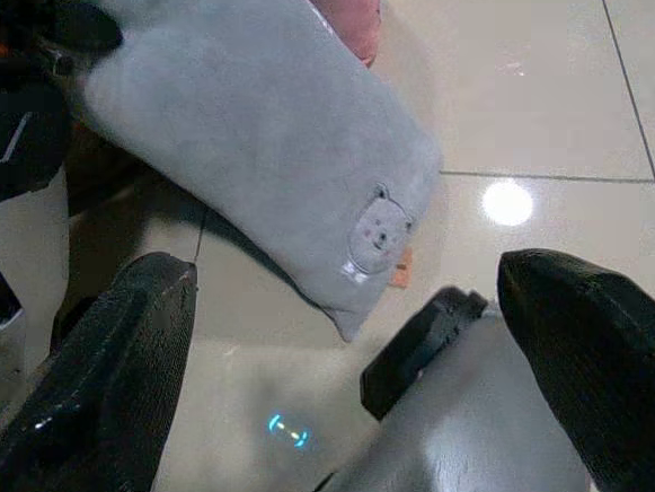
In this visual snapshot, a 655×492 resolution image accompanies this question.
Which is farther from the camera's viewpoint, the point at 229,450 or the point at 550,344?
the point at 229,450

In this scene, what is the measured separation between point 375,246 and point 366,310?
8.3 cm

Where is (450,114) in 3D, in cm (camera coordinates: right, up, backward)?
(17.0, 18.3, -63.7)

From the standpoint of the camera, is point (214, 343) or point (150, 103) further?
point (214, 343)

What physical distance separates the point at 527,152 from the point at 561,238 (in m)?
0.126

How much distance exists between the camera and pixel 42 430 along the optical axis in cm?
5.5

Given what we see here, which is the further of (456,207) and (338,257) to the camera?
(456,207)

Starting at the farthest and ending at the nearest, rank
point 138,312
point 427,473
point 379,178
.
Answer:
point 379,178 > point 427,473 > point 138,312

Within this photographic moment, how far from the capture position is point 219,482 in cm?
49.1

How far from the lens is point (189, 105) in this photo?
0.364 meters

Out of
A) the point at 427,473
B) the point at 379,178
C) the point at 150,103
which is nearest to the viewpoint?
the point at 427,473

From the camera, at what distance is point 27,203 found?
13.57 inches

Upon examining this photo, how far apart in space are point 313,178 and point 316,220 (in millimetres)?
44

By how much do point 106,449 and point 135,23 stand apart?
1.115 feet

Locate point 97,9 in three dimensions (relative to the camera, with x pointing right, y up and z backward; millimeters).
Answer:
(-155, 159, -299)

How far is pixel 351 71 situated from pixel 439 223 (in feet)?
0.757

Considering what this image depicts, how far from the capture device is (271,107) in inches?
15.41

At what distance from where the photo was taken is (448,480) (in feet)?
0.441

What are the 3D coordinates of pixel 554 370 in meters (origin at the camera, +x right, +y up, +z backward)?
(0.042, -0.023, -0.087)

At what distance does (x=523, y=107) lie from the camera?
639 millimetres

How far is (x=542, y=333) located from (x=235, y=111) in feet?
1.117

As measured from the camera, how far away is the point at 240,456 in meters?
0.501

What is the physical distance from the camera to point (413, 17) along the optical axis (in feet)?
2.347
